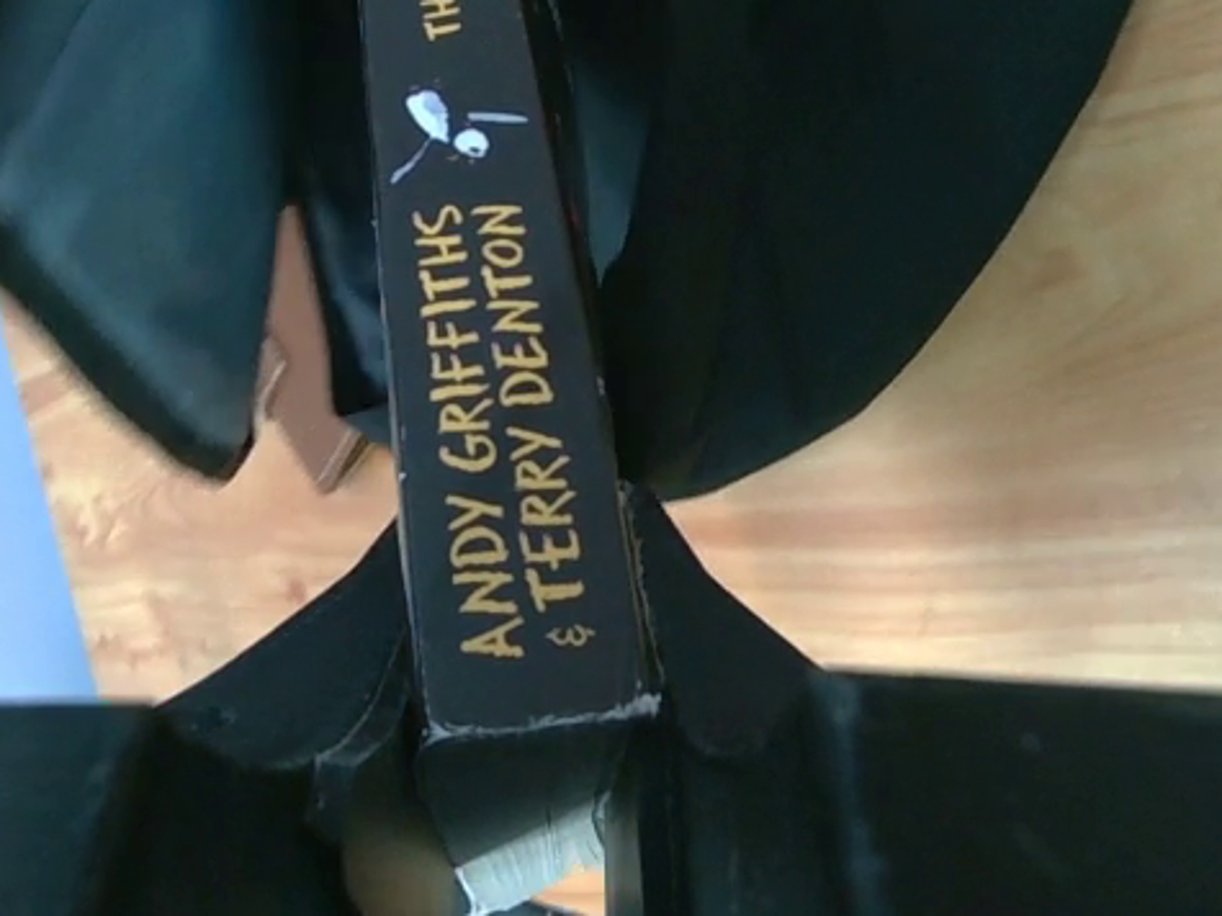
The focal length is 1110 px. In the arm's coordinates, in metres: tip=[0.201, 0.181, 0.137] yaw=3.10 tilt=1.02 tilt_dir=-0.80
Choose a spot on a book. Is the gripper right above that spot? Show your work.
Book: at (469, 238)
Where the gripper would land: (964, 374)
Gap right in the picture ≈ 0.033 m (measured parallel to the ground, though from here the point appears left of the landing spot)
Gap up in the picture ≈ 0.042 m
Picture right, in the arm's axes = (cos(yaw), sin(yaw)) = (cos(3.10), sin(3.10)) = (-0.999, 0.042)
Picture up, in the arm's axes = (-sin(yaw), cos(yaw)) = (-0.042, -0.999)
Move = gap right · picture right + gap up · picture up = 0.033 · (-0.999, 0.042) + 0.042 · (-0.042, -0.999) = (-0.035, -0.041) m
Goal = tip + move = (0.201, 0.181) + (-0.035, -0.041) = (0.166, 0.140) m
Length of the move = √((-0.035)² + (-0.041)²) = 0.054 m
Lined up (within 0.02 m)? 0.054 ≥ 0.02, so no
